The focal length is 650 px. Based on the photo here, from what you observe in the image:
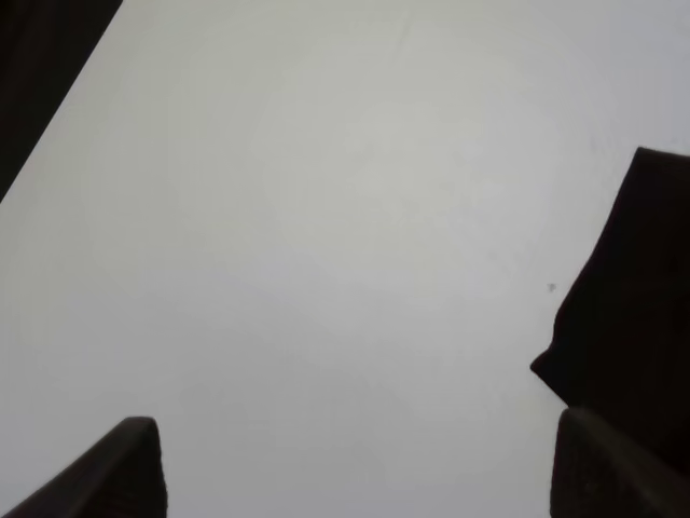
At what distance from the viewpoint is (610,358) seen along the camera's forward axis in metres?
0.180

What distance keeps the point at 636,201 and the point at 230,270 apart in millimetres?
183

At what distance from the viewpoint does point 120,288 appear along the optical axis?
374mm

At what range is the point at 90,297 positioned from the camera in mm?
396

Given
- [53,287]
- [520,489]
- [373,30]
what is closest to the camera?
[520,489]

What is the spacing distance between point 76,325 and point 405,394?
25.5 cm

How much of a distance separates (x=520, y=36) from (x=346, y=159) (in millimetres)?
82

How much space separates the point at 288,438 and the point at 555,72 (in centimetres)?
16.1

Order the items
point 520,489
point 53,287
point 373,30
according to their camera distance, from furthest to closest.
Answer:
1. point 53,287
2. point 373,30
3. point 520,489

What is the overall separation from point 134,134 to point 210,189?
0.109 m

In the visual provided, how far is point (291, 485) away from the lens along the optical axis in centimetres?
24.4

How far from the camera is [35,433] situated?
39.5 centimetres

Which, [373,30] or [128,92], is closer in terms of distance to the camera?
[373,30]

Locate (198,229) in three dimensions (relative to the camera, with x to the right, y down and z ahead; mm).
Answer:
(-76, -16, 334)

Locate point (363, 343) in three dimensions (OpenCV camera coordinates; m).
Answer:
(0.006, 0.030, 0.239)

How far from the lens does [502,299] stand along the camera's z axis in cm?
20.5

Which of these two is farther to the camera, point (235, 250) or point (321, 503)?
point (235, 250)

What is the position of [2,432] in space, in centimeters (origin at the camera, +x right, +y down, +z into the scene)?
(-22.1, 11.0, 42.5)

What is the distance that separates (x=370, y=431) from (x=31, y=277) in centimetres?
33.1

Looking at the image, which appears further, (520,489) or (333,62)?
(333,62)

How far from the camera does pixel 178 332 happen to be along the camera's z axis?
322 millimetres

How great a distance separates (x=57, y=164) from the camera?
19.28 inches

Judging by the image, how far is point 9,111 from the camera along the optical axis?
556 mm
